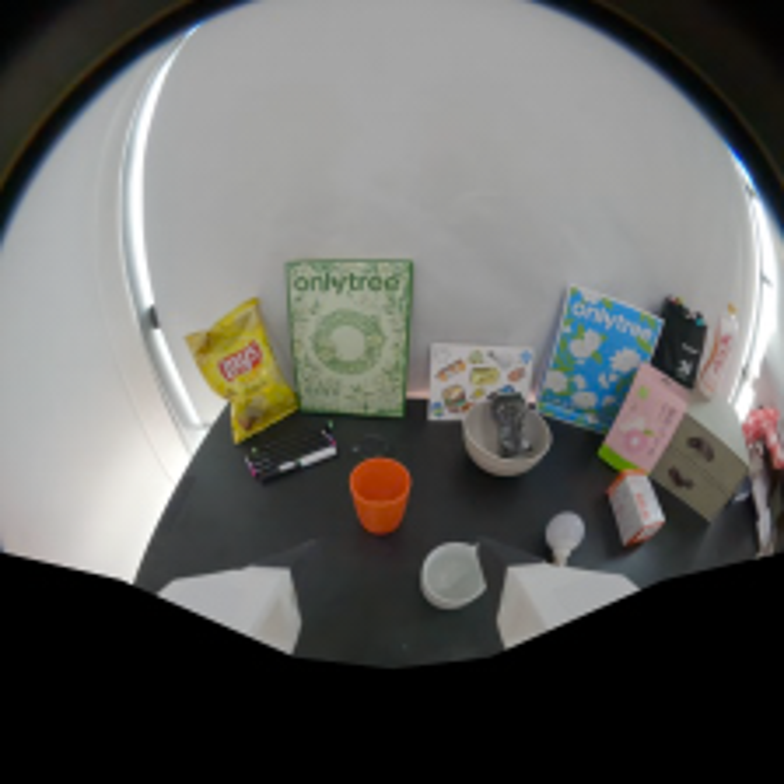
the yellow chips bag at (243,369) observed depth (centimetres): 49
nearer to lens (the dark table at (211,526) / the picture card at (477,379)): dark table
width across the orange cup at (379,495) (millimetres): 72
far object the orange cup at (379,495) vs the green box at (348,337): green box
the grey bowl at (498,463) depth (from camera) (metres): 0.41
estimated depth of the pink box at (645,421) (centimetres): 41
